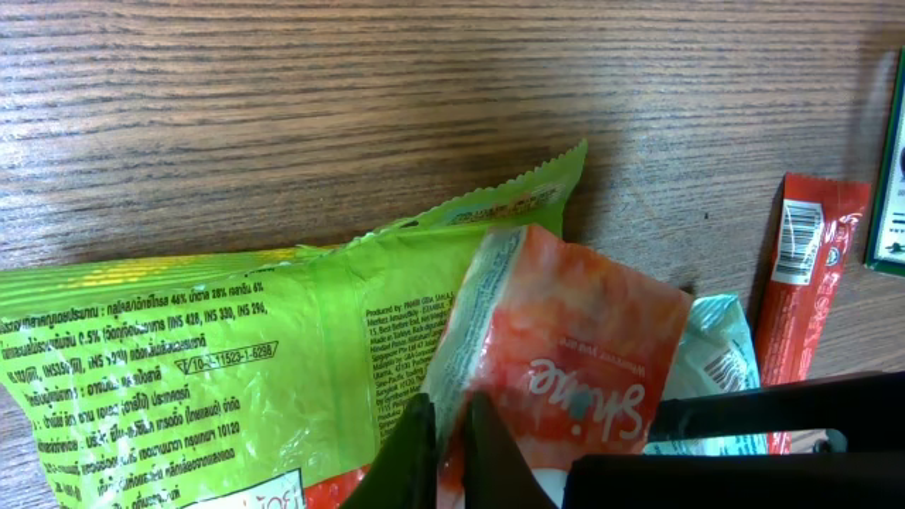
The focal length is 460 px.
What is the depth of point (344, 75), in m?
0.119
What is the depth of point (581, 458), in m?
0.094
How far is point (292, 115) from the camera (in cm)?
11.7
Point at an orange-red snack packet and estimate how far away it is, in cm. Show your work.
Location: (567, 324)
Opposite edges: (440, 346), (646, 431)
Size in pixels = √((646 - 440)² + (431 - 346)²) = 223 px
Real size ≈ 5.2 cm
Distance from the camera = focal length × real size / size in pixels = 460 × 5.2 / 223 = 10.7 cm
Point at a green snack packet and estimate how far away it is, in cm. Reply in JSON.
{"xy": [212, 390], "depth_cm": 9.5}
